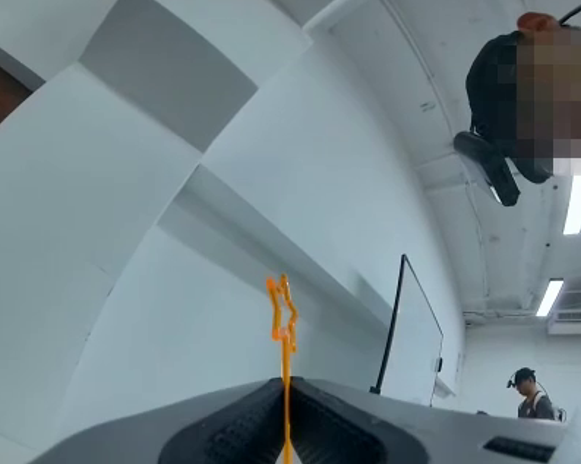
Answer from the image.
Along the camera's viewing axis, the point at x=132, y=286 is 19.0 inches out.
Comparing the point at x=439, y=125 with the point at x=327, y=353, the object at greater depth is the point at x=439, y=125.
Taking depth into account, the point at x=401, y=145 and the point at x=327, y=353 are 70.0 inches apart.
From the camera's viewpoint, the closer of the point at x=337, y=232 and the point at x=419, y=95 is the point at x=337, y=232.
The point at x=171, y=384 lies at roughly 18.6 inches from the camera.
